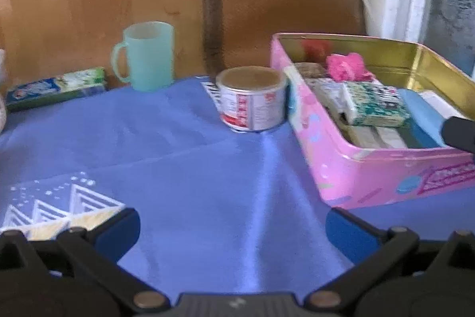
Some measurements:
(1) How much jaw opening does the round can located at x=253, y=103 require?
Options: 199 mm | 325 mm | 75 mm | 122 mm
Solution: 75 mm
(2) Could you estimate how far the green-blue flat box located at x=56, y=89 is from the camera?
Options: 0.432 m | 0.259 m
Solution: 0.432 m
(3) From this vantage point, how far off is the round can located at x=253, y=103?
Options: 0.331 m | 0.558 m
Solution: 0.331 m
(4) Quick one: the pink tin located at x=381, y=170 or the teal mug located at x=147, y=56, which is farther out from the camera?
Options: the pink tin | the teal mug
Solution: the teal mug
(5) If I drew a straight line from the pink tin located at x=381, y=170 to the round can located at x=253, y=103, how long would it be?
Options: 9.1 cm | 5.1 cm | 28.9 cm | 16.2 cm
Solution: 16.2 cm
